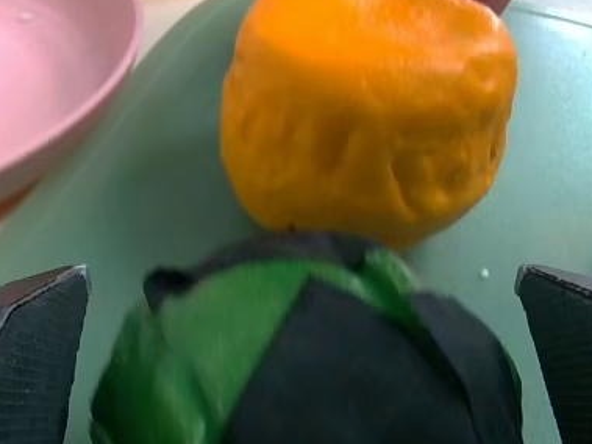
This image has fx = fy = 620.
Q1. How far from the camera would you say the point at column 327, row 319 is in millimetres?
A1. 76

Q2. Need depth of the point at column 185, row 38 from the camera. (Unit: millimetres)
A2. 233

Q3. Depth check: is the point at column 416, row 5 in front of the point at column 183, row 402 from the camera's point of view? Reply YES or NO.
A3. NO

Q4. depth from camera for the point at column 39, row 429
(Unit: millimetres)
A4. 77

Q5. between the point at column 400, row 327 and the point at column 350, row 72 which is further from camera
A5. point at column 350, row 72

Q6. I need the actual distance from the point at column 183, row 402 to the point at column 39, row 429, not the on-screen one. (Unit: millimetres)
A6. 23

